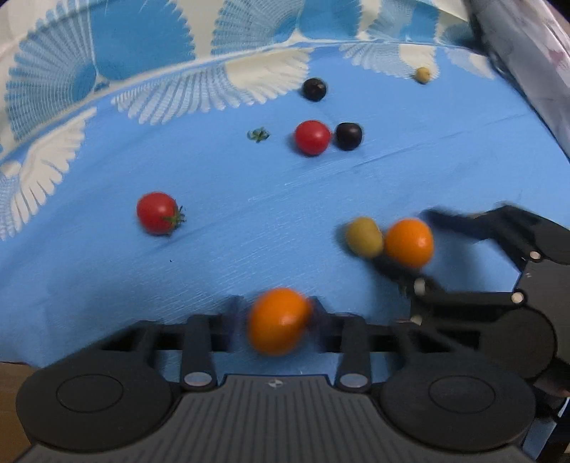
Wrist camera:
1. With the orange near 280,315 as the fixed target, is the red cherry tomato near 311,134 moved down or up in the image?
down
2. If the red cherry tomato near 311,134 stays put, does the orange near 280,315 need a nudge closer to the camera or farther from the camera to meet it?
farther
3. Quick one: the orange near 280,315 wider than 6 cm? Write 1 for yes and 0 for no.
0
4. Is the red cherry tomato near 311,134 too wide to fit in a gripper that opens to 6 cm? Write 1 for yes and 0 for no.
0
